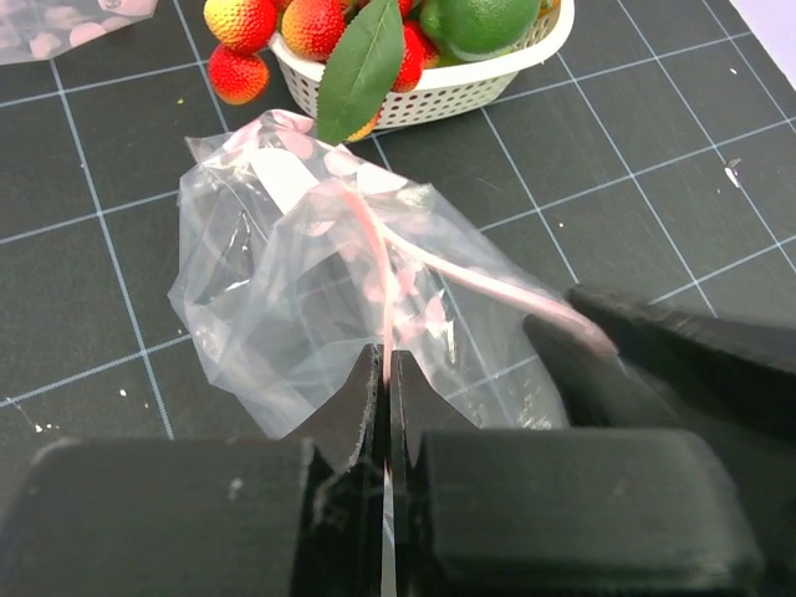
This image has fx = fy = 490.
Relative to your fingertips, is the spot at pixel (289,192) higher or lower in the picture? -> higher
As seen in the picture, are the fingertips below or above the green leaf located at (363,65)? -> below
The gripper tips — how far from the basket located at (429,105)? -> approximately 27.7 cm
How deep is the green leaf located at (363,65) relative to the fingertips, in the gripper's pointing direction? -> approximately 19.3 cm
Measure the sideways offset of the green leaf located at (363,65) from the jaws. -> left 1.5 cm
